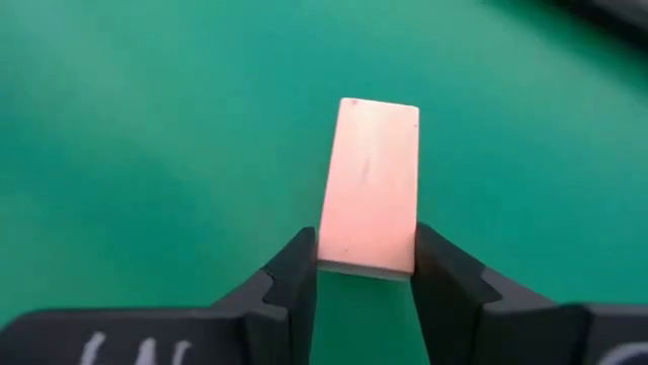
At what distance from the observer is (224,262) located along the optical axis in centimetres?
12.7

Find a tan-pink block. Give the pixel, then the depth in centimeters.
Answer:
(370, 188), 10.6 centimeters

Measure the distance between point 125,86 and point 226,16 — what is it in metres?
0.066

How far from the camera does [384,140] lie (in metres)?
0.112

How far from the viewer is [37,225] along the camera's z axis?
0.134 metres

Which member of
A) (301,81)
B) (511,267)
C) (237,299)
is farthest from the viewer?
(301,81)

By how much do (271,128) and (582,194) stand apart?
0.137 m

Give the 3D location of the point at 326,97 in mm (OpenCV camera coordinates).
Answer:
(0, -42, 159)

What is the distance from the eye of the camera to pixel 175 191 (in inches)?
5.50

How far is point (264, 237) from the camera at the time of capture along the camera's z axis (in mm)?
131

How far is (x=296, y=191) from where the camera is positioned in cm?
13.9

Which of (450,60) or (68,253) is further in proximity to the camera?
(450,60)

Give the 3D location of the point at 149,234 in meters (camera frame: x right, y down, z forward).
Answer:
(-0.071, 0.020, 0.132)

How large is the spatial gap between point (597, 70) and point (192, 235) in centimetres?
20.8

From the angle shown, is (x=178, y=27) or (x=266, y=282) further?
(x=178, y=27)

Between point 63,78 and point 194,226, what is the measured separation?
11.2 centimetres

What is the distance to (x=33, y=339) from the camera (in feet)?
0.117

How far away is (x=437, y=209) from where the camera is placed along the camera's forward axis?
13.5cm
